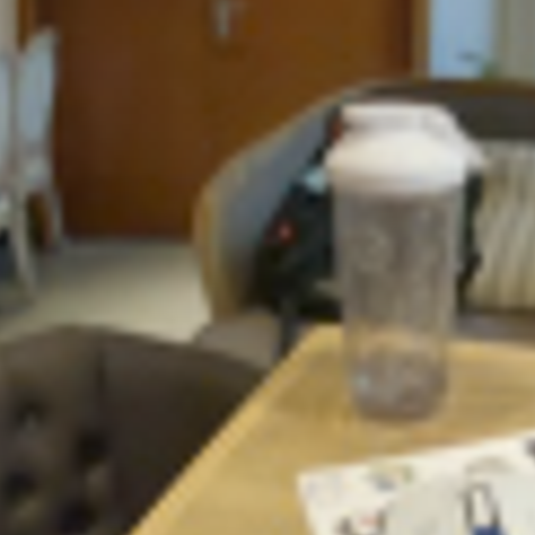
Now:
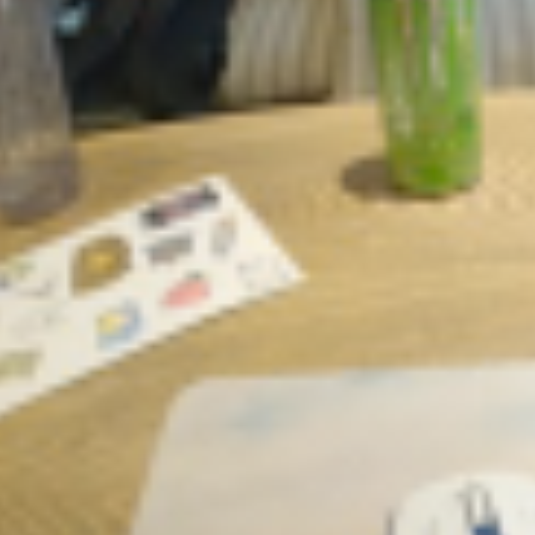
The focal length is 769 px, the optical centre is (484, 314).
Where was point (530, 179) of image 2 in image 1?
out of view
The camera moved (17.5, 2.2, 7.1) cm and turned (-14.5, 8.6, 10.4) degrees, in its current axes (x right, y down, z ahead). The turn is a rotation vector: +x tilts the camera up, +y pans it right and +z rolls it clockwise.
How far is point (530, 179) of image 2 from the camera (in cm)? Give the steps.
In image 1: out of view, so can't triangulate
Estimated depth ≈ 47.0 cm
